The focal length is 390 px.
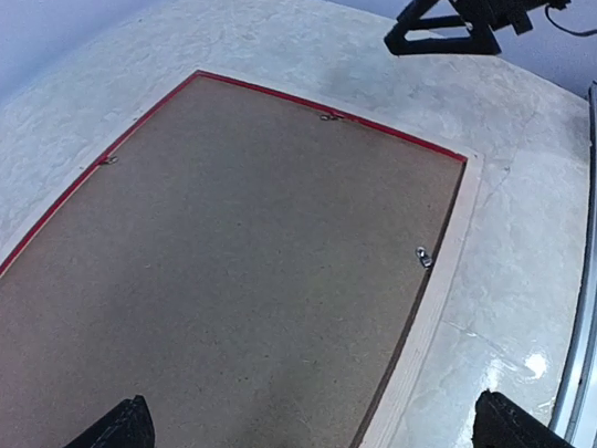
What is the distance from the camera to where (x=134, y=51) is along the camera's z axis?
484 mm

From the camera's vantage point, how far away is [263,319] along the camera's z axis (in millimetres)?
249

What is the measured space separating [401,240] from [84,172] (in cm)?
28.3

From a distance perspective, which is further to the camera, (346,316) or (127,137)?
(127,137)

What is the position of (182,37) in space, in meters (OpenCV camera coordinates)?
(-0.166, -0.268, 0.501)

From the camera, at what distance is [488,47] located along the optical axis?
0.733 ft

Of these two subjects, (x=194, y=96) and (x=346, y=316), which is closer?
(x=346, y=316)

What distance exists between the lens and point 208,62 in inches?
17.83

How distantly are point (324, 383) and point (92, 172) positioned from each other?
0.275 metres

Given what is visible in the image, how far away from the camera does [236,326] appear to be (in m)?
0.245

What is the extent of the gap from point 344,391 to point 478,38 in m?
0.245

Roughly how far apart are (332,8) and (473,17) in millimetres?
394

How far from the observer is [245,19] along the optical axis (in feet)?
1.730

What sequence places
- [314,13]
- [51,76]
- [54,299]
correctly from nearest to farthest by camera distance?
[54,299] → [51,76] → [314,13]

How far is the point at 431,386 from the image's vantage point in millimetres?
231

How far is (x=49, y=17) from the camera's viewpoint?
0.446 meters

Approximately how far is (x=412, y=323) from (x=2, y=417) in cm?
29.8

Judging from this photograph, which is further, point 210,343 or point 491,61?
point 491,61

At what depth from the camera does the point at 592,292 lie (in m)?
0.265

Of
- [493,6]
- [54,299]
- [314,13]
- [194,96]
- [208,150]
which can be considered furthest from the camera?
[314,13]

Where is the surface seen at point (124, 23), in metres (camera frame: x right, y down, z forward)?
(-0.290, -0.333, 0.548)

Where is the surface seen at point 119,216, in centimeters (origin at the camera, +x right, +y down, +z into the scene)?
(-14.6, -0.7, 29.8)

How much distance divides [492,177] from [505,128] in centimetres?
8.8
